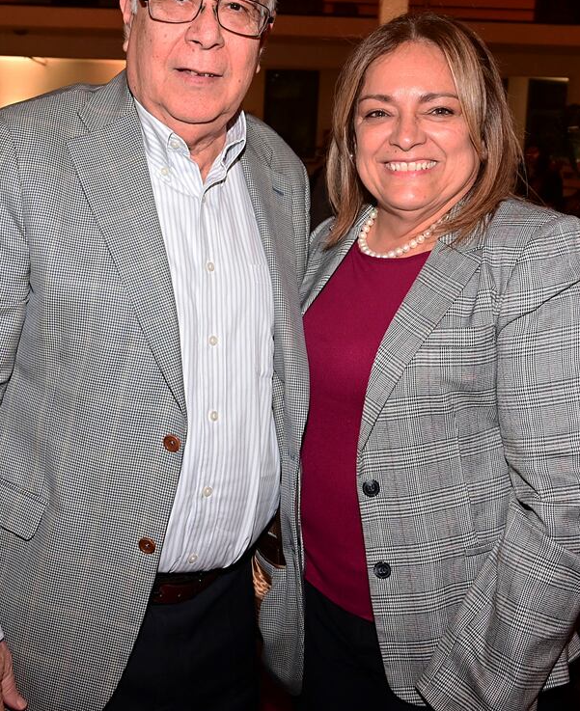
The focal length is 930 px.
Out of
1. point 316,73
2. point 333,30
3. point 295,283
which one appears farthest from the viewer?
point 316,73

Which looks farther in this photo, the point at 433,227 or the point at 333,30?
the point at 333,30

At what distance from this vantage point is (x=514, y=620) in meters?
1.61

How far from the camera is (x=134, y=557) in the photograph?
5.30 feet

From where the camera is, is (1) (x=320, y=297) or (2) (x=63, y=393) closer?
(2) (x=63, y=393)

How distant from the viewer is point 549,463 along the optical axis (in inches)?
62.5

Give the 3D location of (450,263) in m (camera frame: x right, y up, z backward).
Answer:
(0.29, 0.17, -1.71)

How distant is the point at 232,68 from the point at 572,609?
3.75 ft

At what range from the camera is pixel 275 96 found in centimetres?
1648

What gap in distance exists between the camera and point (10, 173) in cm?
152

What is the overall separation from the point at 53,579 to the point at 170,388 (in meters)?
0.40

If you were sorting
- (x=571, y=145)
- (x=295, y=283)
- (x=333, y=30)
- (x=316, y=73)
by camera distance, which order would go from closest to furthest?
1. (x=295, y=283)
2. (x=571, y=145)
3. (x=333, y=30)
4. (x=316, y=73)

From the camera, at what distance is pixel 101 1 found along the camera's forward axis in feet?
55.0

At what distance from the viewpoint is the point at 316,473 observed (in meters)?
1.84

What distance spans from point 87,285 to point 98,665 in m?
0.67

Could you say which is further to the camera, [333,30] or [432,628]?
[333,30]

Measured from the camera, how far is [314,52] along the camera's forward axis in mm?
15193

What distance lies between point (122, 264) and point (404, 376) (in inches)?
21.2

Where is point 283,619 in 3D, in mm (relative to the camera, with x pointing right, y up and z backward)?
(-14, -543, -1941)

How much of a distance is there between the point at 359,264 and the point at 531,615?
75 cm

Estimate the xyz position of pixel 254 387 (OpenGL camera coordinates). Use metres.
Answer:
(-0.07, -0.06, -1.76)

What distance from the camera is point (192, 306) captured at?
1.67 meters

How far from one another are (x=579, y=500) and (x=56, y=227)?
3.22ft
